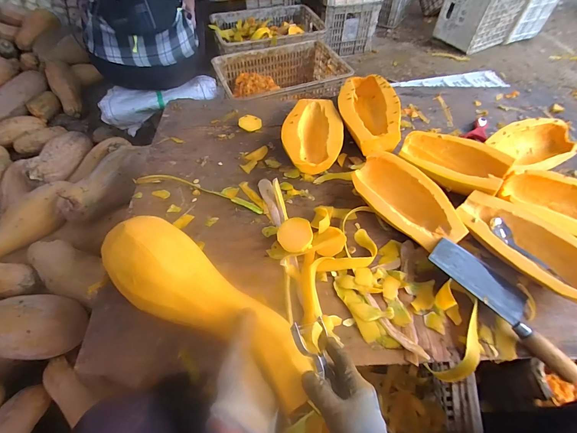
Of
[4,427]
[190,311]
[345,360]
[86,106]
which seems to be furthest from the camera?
[86,106]

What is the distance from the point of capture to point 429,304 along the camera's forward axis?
1.701 ft

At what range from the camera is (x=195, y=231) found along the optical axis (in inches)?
23.23

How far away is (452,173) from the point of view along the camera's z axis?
615 mm

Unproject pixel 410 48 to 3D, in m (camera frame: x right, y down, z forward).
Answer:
(0.761, -1.050, 1.791)

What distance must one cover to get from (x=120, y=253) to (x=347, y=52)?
6.058 feet

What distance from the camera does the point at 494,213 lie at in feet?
1.884

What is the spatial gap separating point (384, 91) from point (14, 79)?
160.8 cm

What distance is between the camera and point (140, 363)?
467 millimetres

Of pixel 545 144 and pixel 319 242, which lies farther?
pixel 545 144

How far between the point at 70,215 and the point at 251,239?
0.577 metres

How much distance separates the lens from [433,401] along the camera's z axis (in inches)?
23.68

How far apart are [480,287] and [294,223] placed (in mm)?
344

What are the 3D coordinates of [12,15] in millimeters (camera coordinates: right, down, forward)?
(-1525, -1115, 1588)

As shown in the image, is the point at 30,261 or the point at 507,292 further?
the point at 30,261

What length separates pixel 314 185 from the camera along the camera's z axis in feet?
2.205

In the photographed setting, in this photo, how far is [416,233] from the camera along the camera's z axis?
1.831ft

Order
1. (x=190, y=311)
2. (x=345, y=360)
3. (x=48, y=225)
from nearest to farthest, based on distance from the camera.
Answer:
(x=345, y=360) < (x=190, y=311) < (x=48, y=225)

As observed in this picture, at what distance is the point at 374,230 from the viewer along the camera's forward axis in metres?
0.615

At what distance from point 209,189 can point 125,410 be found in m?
0.437

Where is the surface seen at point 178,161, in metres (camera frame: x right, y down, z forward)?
(-0.275, -0.136, 0.717)

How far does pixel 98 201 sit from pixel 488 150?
102.0cm

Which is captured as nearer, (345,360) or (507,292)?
(345,360)
